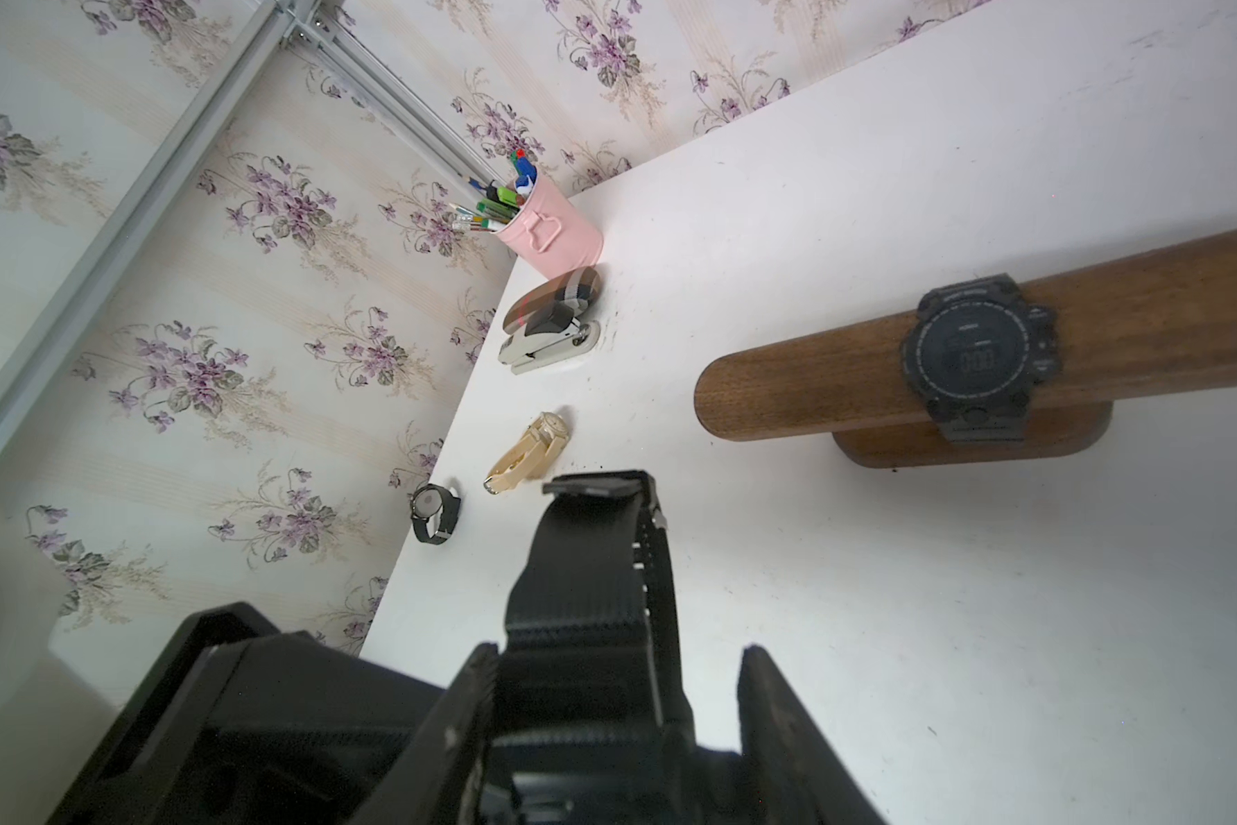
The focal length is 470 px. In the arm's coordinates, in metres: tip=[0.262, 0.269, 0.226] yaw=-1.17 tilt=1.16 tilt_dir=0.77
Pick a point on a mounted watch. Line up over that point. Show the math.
Mounted watch: pixel (982, 341)
Spot straight below the gripper: (622, 672)
Error right in the image: about 0.086 m
Error up in the image: about 0.117 m
Image right, in the arm's axes = (cos(yaw), sin(yaw)) = (cos(-1.17), sin(-1.17)) = (0.390, -0.921)
Image up, in the arm's axes = (-sin(yaw), cos(yaw)) = (0.921, 0.390)
Move = error right * image right + error up * image up = 0.086 * (0.390, -0.921) + 0.117 * (0.921, 0.390) = (0.141, -0.034) m
Goal = tip + move = (0.262, 0.269) + (0.141, -0.034) = (0.403, 0.235) m
Length of the move = sqrt(0.141^2 + (-0.034)^2) = 0.145 m
Lined up before the move (within 0.02 m)? 0.145 >= 0.02, so no
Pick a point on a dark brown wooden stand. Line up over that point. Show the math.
Dark brown wooden stand: pixel (1167, 317)
Spot straight below the gripper: (622, 672)
Error right in the image: about 0.138 m
Error up in the image: about 0.108 m
Image right, in the arm's axes = (cos(yaw), sin(yaw)) = (cos(-1.17), sin(-1.17)) = (0.390, -0.921)
Image up, in the arm's axes = (-sin(yaw), cos(yaw)) = (0.921, 0.390)
Move = error right * image right + error up * image up = 0.138 * (0.390, -0.921) + 0.108 * (0.921, 0.390) = (0.153, -0.085) m
Goal = tip + move = (0.262, 0.269) + (0.153, -0.085) = (0.415, 0.184) m
Length of the move = sqrt(0.153^2 + (-0.085)^2) = 0.175 m
Lined up before the move (within 0.02 m)? 0.175 >= 0.02, so no
